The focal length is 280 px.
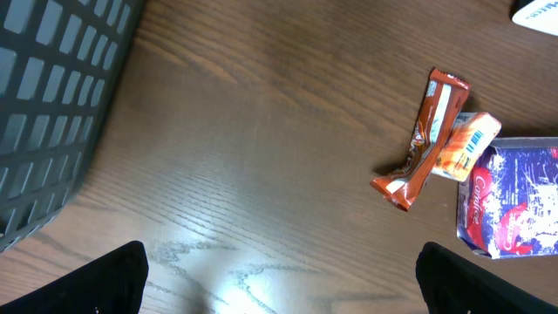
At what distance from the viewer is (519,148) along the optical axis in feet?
0.986

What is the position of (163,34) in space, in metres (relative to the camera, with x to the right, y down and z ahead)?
(-0.131, -0.137, 0.313)

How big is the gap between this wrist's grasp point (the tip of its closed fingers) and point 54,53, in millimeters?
198

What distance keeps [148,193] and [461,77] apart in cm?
40.0

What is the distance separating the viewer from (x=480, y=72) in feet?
1.132

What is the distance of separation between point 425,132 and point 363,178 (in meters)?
0.091

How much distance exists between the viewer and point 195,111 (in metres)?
0.323

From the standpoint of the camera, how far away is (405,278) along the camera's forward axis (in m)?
0.360

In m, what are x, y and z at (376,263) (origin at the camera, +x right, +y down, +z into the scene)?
(0.120, 0.133, 0.355)

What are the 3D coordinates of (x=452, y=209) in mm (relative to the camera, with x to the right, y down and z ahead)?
(219, 66, 357)

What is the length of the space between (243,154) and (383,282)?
0.783 ft

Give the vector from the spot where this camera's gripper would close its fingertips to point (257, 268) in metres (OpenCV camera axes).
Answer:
(-0.027, 0.100, 0.249)

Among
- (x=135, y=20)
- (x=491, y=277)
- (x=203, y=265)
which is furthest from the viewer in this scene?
(x=203, y=265)

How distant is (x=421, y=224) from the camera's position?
0.355 metres

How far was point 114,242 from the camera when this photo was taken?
32.8cm

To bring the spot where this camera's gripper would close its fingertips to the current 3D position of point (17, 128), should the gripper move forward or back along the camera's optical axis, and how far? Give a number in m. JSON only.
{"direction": "forward", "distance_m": 0.078}

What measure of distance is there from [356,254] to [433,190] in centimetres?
12.6

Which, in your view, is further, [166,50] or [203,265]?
[203,265]

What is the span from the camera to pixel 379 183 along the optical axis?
1.076 feet

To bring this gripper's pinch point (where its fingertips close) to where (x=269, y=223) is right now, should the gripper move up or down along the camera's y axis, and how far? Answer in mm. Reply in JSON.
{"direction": "down", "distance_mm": 45}

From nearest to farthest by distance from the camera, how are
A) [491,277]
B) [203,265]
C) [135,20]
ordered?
[491,277]
[135,20]
[203,265]

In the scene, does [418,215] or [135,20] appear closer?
[135,20]

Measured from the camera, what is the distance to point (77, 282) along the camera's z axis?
65 millimetres

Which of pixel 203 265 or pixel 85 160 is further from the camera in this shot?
pixel 203 265

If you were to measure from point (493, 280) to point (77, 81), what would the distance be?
0.277 m

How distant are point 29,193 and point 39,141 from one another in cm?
4.3

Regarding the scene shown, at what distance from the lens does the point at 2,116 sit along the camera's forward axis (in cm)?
15.9
